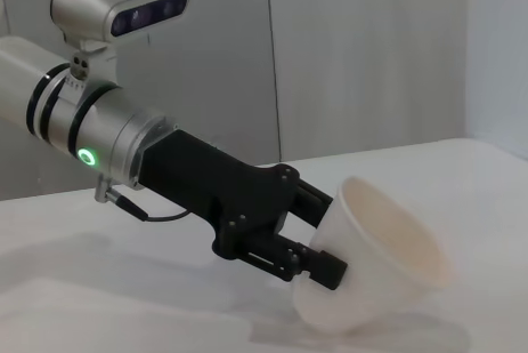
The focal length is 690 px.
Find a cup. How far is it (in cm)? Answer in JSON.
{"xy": [376, 261], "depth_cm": 38.5}
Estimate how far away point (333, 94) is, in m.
1.591
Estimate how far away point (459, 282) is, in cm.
50.3
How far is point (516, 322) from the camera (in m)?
0.450
